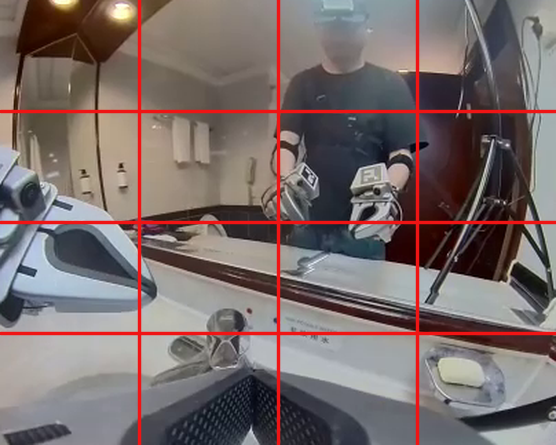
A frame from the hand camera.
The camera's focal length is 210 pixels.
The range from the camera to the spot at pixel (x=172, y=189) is 1620 millimeters.
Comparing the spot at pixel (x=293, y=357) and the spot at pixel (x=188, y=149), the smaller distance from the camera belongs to the spot at pixel (x=293, y=357).
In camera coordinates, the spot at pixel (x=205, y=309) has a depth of 392 millimeters.
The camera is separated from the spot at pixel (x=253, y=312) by 333 millimeters.
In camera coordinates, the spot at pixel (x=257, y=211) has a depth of 2023 millimeters.
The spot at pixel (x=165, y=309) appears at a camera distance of 414 millimeters.
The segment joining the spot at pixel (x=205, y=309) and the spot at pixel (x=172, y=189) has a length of 1500 millimeters.
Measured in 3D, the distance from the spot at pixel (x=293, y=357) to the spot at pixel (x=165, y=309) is 317 millimeters.
